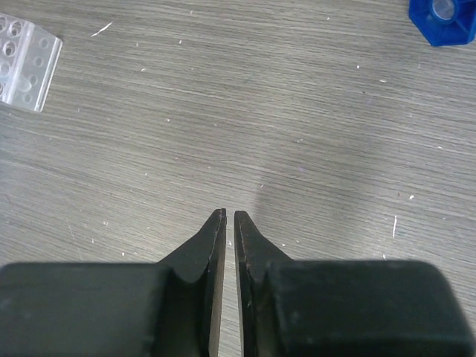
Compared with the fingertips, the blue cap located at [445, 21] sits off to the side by 14 cm to the right.
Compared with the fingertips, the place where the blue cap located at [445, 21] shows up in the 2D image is higher.
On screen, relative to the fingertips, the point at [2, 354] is lower.
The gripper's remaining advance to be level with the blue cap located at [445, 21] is 12 cm.
